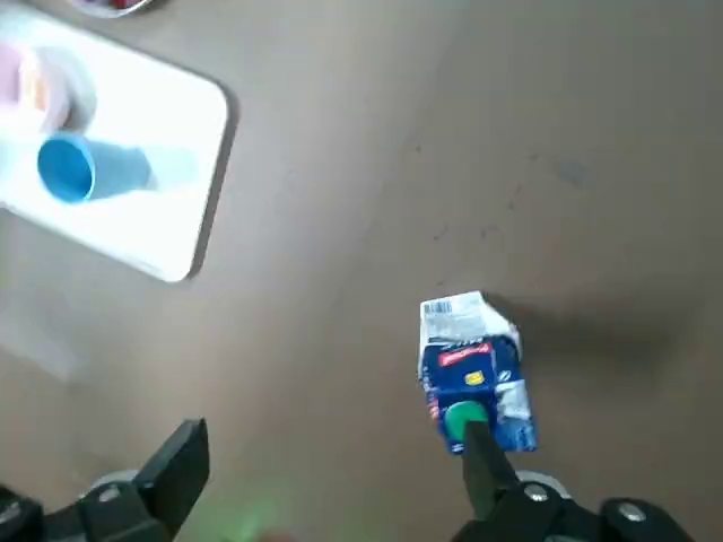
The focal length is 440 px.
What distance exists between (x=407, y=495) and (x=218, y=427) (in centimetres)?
29.3

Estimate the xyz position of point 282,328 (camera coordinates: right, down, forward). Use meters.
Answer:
(-0.107, 0.074, 0.586)

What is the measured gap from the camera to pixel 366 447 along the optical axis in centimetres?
60.3

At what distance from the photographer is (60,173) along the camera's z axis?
1.641 feet

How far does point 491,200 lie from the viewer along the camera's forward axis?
48.6cm

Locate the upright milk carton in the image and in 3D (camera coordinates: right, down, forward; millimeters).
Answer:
[472, 372], at (90, 82, 360)

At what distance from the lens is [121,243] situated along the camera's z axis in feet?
1.982

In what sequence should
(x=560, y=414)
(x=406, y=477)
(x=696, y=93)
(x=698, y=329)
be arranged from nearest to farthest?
(x=696, y=93), (x=698, y=329), (x=560, y=414), (x=406, y=477)

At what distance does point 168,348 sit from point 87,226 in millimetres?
205

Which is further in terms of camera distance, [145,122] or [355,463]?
[355,463]

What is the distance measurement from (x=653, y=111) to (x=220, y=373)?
612mm

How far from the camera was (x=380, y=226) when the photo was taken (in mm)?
522

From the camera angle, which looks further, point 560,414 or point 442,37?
point 560,414

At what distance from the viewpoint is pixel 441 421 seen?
0.363 metres

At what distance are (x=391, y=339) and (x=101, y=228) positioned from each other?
42.9cm

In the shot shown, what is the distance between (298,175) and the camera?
52.9 centimetres

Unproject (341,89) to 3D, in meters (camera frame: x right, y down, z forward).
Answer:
(-0.024, -0.207, 0.493)

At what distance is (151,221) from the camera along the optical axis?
58.4cm
